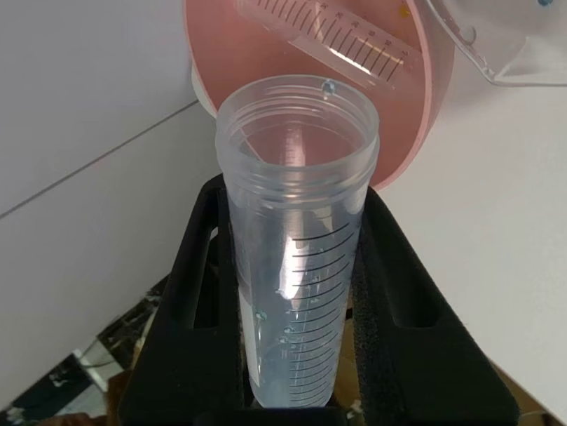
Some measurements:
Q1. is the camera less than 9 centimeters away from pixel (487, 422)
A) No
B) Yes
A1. B

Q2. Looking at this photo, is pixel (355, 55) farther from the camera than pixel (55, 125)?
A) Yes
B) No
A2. B

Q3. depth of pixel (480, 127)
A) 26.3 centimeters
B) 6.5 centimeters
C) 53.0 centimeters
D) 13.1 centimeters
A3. A

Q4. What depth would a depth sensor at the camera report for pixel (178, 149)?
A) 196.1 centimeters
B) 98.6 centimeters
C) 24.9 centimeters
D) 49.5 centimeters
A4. D

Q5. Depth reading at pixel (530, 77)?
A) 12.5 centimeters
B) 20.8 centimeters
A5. A

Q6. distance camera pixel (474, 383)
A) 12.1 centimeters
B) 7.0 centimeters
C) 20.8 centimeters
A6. B

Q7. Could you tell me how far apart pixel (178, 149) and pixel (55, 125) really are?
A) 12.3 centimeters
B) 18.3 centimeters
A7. B

